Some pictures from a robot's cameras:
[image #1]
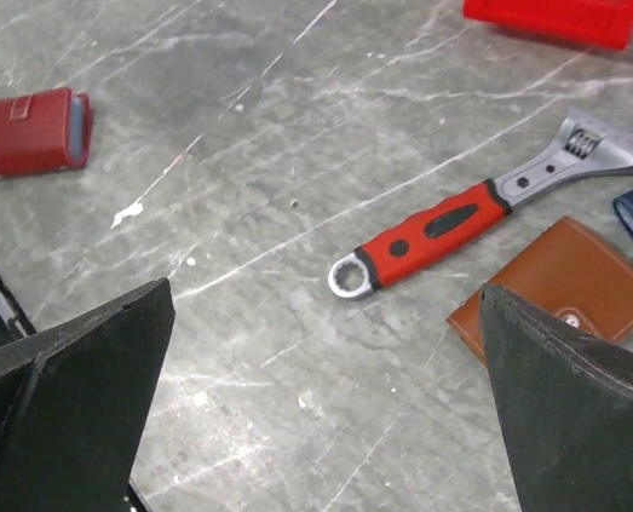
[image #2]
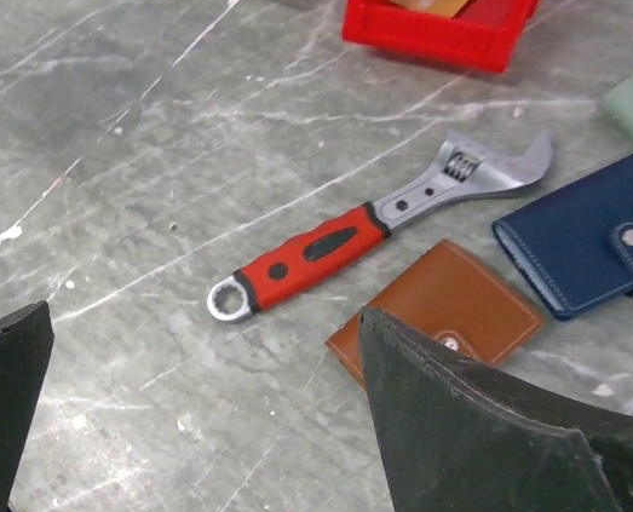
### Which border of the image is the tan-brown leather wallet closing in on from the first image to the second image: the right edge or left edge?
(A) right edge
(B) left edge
B

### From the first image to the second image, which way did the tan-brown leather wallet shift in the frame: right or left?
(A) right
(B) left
B

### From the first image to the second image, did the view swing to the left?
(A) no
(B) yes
A

